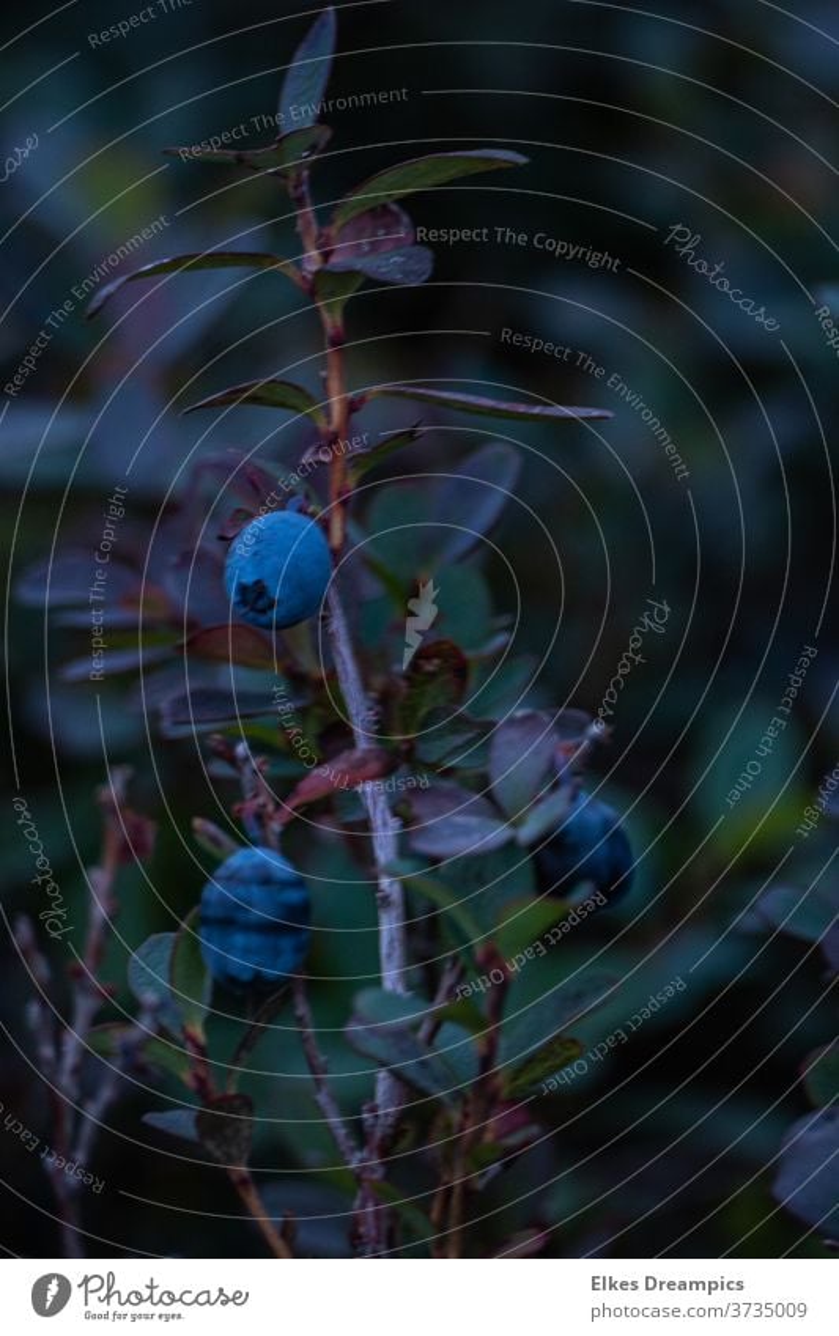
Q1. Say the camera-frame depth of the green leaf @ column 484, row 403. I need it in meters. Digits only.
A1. 0.168

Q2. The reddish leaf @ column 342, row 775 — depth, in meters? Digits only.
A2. 0.178

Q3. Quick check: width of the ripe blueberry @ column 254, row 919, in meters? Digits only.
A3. 0.008

